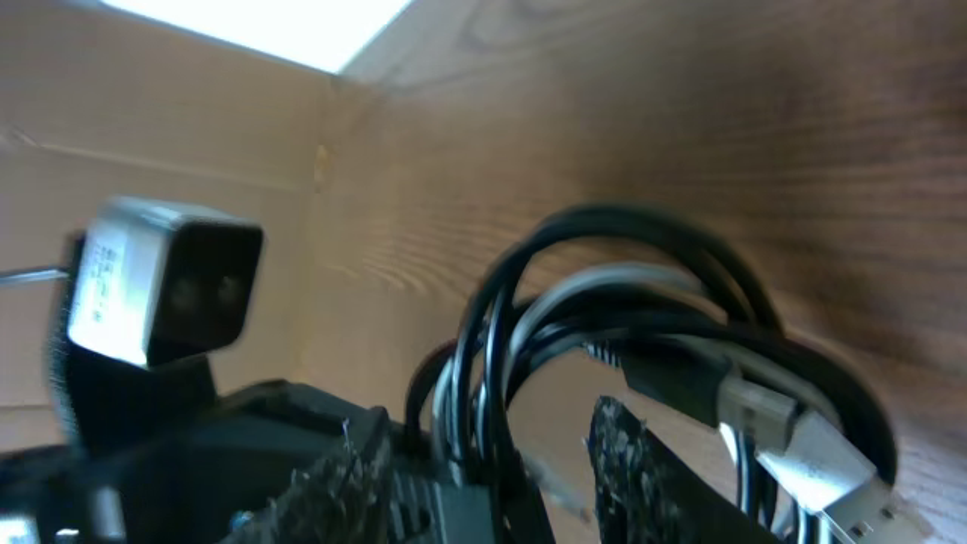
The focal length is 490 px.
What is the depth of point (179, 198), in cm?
79.6
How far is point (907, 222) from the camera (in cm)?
16.8
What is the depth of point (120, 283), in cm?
12.2
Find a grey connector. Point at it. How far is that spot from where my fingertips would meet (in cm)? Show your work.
Where the fingertips would meet: at (478, 449), depth ≈ 9.5 cm
Grey connector: at (821, 469), depth ≈ 12.4 cm
Forward = object depth − fingertip depth = 12.4 − 9.5 = 2.9 cm
Right of the fingertips ≈ 8.7 cm
Down from the fingertips ≈ 1.6 cm
Total distance = √(forward² + right² + down²) = √(2.9² + 8.7² + 1.6²) = 9.3 cm
